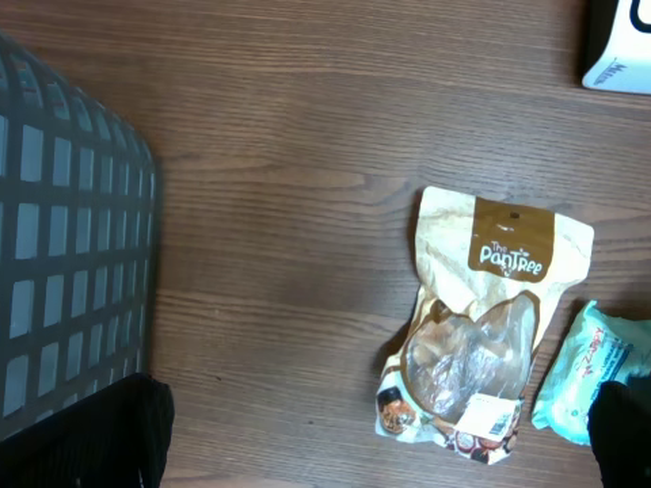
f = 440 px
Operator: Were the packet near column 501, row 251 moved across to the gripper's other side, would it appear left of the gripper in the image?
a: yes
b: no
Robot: a
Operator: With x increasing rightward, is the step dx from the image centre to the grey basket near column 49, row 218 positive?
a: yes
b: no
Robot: b
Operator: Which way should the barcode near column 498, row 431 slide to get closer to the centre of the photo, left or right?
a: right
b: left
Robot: b
